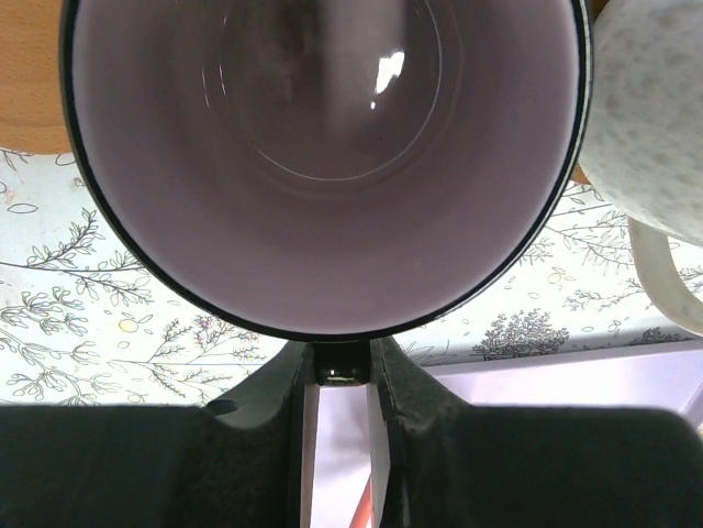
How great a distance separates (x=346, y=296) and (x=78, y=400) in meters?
0.214

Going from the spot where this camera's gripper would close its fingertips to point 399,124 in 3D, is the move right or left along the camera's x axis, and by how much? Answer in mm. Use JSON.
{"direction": "right", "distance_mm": 19}

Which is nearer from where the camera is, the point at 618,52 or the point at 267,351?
the point at 618,52

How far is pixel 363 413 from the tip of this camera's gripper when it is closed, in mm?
138

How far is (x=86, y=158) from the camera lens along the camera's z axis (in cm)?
7.1

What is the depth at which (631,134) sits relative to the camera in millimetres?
118

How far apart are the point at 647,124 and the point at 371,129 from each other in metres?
0.082

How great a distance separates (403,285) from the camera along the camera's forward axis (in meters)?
0.101

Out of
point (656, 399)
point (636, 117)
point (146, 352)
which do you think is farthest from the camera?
point (656, 399)

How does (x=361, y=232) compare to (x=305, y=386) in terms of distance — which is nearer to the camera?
(x=305, y=386)

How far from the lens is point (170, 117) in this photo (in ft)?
0.318

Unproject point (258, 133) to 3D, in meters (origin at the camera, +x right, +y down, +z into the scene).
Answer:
(-0.032, -0.045, 0.141)

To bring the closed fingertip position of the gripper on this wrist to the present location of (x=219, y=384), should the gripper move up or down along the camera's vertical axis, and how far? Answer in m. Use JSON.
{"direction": "down", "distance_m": 0.046}

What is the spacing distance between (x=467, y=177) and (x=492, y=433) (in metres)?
0.083

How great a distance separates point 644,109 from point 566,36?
0.194ft

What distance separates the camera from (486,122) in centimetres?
10.3

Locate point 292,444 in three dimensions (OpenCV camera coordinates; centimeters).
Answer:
(-0.9, 2.5, 6.1)

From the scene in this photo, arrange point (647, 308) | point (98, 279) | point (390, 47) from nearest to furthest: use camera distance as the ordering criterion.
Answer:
point (390, 47), point (98, 279), point (647, 308)

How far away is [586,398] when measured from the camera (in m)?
0.287

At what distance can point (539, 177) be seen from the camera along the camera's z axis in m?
0.084

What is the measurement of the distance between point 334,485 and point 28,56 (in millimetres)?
299

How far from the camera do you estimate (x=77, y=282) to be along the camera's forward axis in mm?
195

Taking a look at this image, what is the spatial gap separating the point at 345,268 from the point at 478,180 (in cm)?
3.9

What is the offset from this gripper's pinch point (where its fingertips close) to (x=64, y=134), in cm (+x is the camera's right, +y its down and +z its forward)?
(-10.2, -6.8, 0.4)

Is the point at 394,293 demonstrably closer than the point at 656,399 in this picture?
Yes

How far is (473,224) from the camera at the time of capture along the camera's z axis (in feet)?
0.321

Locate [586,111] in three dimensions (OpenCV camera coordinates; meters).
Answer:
(0.041, -0.028, 0.075)
